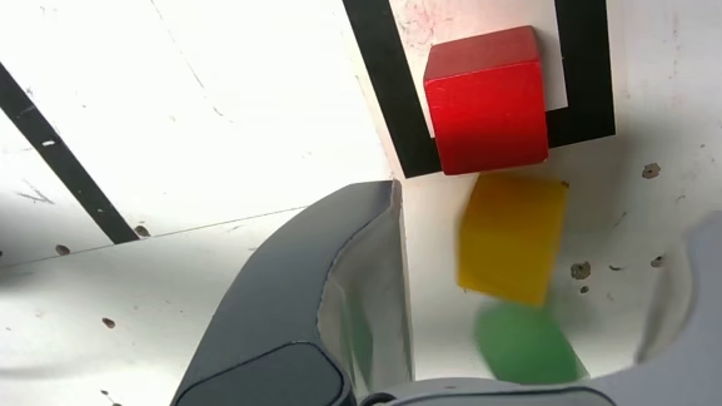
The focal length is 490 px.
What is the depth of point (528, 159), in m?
0.183
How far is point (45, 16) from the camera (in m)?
0.215
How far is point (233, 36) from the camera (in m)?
0.209
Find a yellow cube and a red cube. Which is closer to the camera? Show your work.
Yellow cube: at (509, 231), depth ≈ 21.1 cm
Red cube: at (482, 80), depth ≈ 16.7 cm
Depths: 16.7 < 21.1
Closer: red cube
